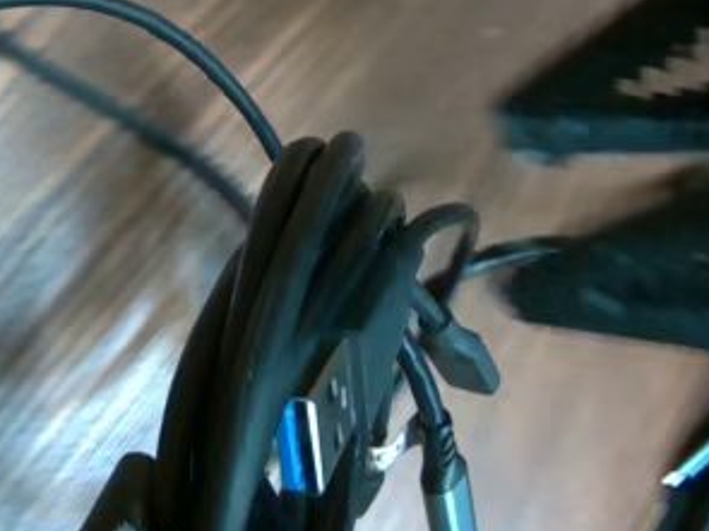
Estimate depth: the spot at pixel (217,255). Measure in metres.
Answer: 0.18 m
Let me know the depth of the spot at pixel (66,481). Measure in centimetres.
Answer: 16 cm
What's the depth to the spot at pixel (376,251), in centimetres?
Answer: 11 cm
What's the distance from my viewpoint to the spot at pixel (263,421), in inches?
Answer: 3 in
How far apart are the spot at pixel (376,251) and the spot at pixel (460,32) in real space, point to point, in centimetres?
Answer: 13 cm
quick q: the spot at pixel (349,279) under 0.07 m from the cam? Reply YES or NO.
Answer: NO
